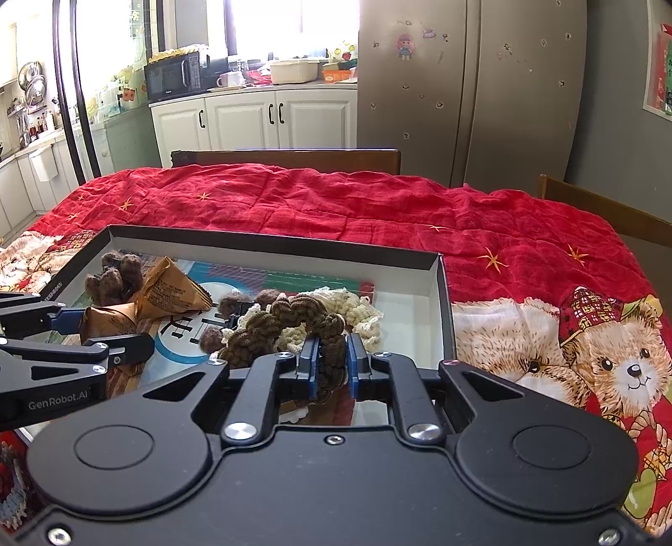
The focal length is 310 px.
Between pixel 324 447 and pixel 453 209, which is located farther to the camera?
pixel 453 209

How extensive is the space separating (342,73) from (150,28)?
1.460m

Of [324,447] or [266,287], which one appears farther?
[266,287]

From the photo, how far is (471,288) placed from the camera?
239mm

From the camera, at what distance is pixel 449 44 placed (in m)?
0.860

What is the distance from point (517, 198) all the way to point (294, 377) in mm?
402

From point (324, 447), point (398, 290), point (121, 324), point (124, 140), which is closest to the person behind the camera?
point (324, 447)

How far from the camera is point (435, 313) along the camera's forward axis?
197mm

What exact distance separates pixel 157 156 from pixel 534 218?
7.540 ft

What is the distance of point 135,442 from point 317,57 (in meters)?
1.926

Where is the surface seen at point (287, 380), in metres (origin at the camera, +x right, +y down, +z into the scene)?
(-0.014, 0.035, 0.088)

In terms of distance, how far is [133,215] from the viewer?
1.157 ft

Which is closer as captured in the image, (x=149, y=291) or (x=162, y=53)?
(x=149, y=291)

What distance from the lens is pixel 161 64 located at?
1408 mm

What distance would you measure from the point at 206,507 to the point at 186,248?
0.833ft

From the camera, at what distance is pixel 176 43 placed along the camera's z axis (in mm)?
1614

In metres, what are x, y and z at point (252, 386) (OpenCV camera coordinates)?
(-0.021, 0.031, 0.074)

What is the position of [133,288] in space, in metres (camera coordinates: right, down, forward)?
(-0.168, 0.021, 0.224)

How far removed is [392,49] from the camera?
0.920m

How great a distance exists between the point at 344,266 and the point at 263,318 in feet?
0.324

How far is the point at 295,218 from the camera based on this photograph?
322 millimetres

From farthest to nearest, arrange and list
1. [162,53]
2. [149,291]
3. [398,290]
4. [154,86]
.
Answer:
[154,86]
[162,53]
[398,290]
[149,291]

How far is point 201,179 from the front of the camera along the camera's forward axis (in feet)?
1.396
